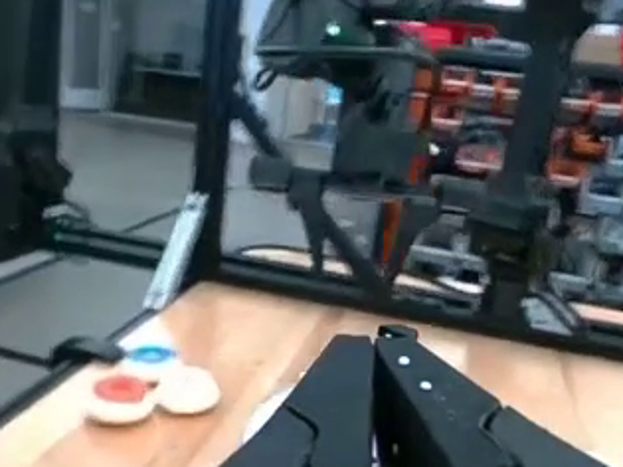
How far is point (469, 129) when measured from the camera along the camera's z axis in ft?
6.92

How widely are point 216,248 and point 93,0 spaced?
4.25 metres

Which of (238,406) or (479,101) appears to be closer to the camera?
(238,406)

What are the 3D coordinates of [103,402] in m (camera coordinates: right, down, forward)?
(-0.151, 0.123, 0.460)

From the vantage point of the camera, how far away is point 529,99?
664 millimetres

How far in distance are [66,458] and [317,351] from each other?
26.1 centimetres

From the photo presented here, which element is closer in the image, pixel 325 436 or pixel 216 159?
pixel 325 436

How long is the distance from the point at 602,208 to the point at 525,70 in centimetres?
145.3

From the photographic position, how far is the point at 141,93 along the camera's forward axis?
14.773 feet

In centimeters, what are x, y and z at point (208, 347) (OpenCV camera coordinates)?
(-9.6, 10.7, 59.5)

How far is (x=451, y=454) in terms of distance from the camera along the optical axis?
0.06m

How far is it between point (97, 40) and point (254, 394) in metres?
4.47

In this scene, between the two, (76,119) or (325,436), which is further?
(76,119)

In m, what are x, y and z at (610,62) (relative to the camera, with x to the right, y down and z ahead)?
(0.909, -0.520, 1.937)

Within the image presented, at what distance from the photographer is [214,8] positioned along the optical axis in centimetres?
68.4

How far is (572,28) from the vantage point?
638mm

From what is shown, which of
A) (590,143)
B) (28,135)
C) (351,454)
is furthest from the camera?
(590,143)

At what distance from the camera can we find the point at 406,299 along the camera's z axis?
28.26 inches

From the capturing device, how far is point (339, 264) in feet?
2.68

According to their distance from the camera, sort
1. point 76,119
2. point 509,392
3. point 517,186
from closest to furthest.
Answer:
1. point 509,392
2. point 517,186
3. point 76,119

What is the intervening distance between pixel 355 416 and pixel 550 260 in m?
0.69

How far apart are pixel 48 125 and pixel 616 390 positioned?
27.72 inches

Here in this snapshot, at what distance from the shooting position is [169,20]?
436.2 centimetres
